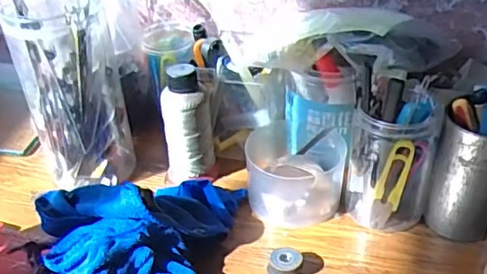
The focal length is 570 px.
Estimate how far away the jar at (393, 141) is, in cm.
50.4
